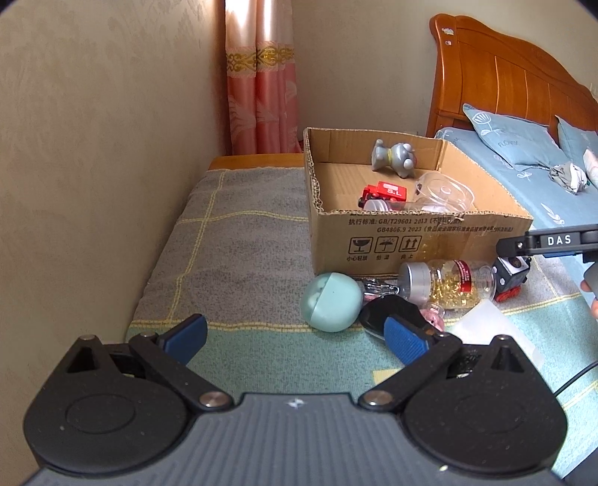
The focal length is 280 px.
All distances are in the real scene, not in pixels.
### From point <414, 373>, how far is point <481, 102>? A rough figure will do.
Approximately 152 cm.

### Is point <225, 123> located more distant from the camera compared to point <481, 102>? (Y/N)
N.

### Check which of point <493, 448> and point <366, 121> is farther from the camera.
Point <366, 121>.

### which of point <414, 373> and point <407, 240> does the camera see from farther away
Point <407, 240>.

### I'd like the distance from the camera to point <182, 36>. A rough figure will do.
Approximately 32 cm.

